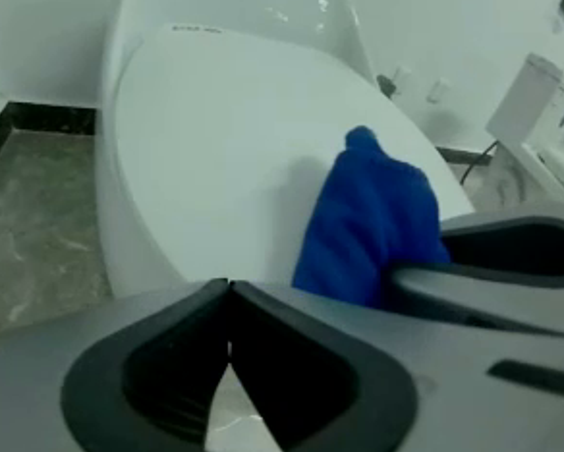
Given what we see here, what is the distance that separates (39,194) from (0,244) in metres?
0.153

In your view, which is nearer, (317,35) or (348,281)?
(348,281)

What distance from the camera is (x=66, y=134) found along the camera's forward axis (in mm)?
659

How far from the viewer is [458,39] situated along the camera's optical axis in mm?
886

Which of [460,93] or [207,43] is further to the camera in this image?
[460,93]

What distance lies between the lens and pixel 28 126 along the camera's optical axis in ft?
1.949

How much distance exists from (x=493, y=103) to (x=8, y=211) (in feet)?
6.447

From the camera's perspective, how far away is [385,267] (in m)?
0.131

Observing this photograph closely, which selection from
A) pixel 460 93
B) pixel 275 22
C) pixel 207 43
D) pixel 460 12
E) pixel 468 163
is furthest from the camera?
pixel 468 163

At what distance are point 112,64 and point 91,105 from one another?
563 mm

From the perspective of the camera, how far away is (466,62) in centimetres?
99.5

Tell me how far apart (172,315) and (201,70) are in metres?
0.249

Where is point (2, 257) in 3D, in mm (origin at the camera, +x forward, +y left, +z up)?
(434, 533, -103)

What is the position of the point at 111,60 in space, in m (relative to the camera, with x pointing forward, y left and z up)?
(0.227, 0.172, 0.160)

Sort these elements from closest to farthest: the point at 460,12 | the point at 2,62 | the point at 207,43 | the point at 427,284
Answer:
the point at 427,284
the point at 207,43
the point at 2,62
the point at 460,12

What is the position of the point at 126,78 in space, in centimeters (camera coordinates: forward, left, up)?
(21.4, 14.0, 12.9)

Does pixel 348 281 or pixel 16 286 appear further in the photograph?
pixel 16 286

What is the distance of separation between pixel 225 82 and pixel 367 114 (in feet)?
0.589

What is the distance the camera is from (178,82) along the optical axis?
9.10 inches

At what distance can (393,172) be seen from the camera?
0.437ft

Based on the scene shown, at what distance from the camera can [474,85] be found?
112.6 cm

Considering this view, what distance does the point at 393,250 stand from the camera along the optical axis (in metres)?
0.131

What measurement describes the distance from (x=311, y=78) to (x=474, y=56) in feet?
3.637
